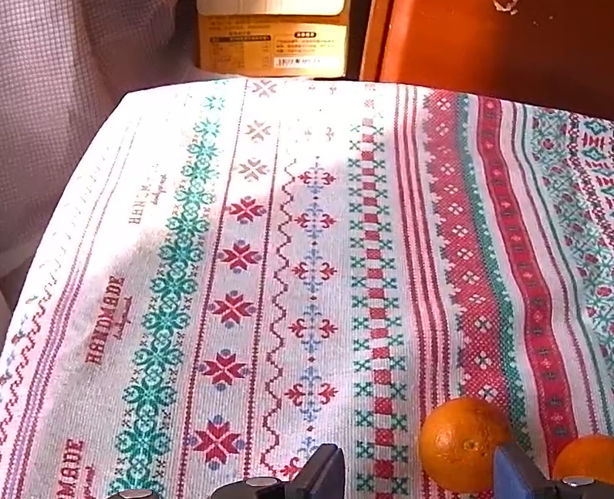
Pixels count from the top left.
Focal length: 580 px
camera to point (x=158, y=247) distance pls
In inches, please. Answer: I'd say 9.7 in.
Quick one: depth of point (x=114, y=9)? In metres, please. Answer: Roughly 0.410 m from the viewpoint.
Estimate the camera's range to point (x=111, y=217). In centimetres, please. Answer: Roughly 25.7 cm.
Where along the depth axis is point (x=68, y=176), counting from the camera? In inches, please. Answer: The camera is 18.1 in from point (x=68, y=176).
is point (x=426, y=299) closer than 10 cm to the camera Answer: Nope.
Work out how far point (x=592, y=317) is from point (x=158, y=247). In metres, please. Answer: Roughly 0.192 m in a straight line.
